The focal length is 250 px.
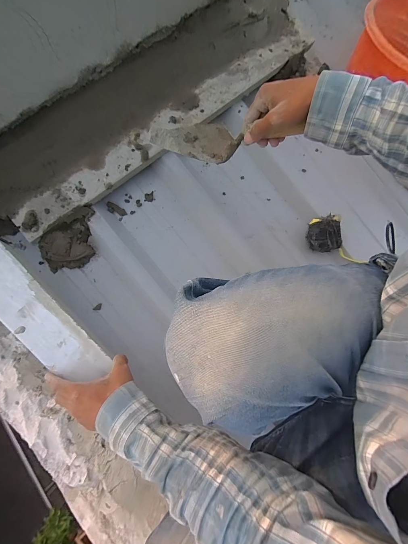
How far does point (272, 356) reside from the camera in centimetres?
18.2

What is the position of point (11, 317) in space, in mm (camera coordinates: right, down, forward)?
(-296, 69, 389)

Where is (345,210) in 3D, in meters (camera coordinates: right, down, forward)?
(0.385, -0.167, 0.667)

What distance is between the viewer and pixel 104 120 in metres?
0.51

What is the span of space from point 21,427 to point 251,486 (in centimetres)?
42.7

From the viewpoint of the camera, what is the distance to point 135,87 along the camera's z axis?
52.6 cm

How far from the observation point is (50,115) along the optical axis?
19.76 inches

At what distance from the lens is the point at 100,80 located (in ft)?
1.67

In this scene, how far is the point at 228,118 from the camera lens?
598mm

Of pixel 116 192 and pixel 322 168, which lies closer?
pixel 116 192

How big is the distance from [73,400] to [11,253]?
9.69 inches

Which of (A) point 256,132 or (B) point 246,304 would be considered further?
(A) point 256,132

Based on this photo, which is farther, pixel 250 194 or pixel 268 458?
pixel 250 194

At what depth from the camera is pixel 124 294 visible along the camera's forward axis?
562 mm

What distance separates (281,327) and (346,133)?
29.4 cm

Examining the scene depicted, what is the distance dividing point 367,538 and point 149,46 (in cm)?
82.0

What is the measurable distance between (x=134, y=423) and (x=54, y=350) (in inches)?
7.13

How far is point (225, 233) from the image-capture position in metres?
0.59

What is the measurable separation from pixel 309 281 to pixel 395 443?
140 mm

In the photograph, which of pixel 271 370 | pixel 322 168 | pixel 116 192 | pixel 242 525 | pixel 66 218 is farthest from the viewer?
pixel 322 168

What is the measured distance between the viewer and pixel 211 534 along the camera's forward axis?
252 millimetres

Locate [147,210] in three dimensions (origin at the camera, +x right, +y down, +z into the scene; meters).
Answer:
(-0.131, -0.144, 0.576)

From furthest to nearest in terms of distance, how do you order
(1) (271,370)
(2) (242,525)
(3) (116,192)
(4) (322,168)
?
(4) (322,168) > (3) (116,192) > (2) (242,525) > (1) (271,370)
